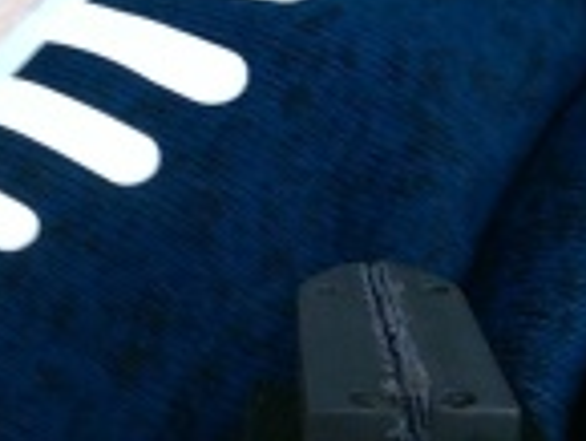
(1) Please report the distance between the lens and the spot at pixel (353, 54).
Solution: about 14.5 centimeters
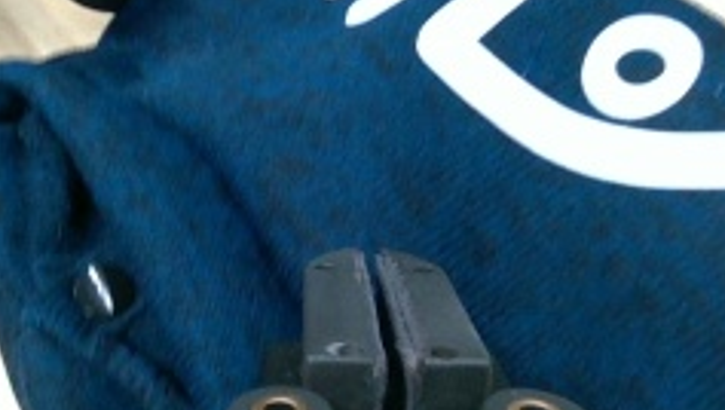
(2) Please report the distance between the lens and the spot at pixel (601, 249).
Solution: about 14.4 centimeters
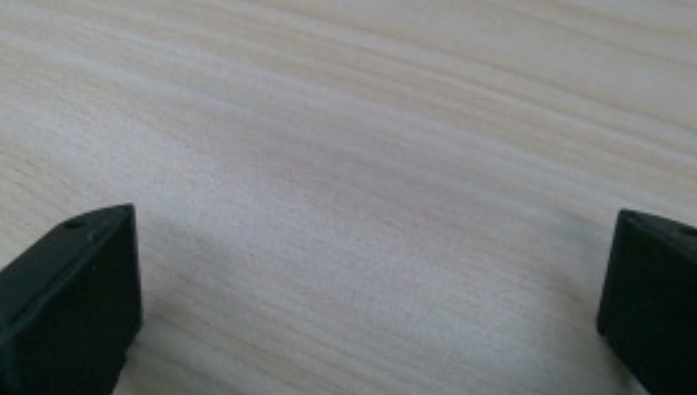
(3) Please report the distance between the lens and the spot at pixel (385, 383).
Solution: about 10.0 centimeters
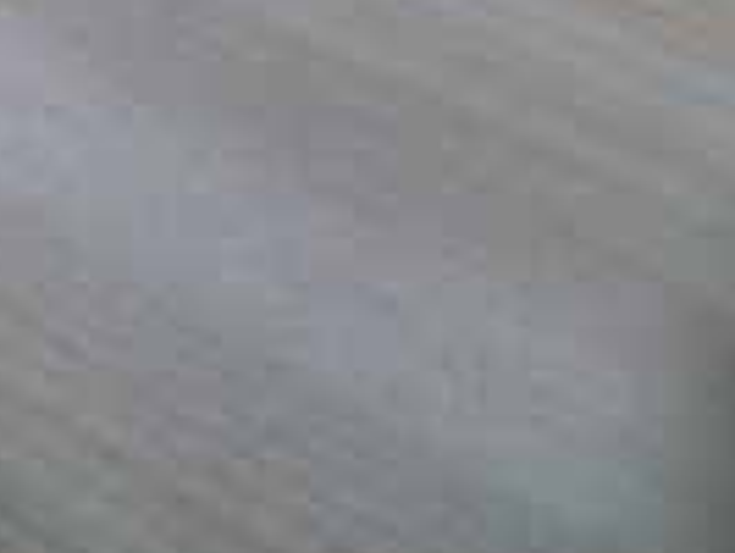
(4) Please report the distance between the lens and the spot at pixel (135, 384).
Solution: about 10.3 centimeters
